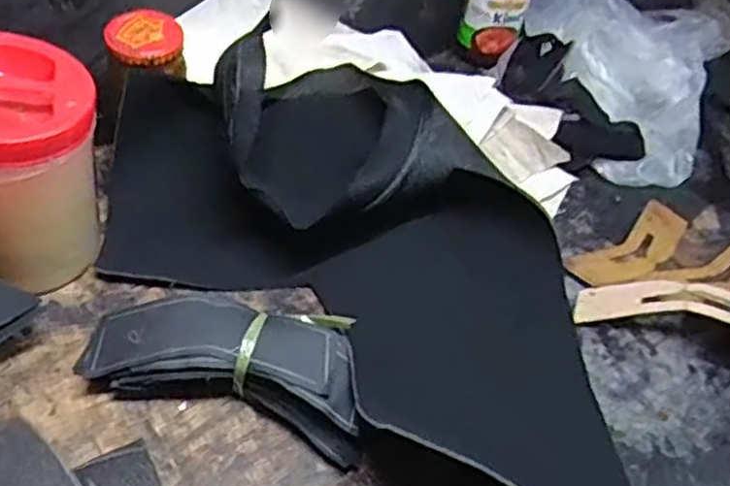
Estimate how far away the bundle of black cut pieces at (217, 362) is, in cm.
47.5
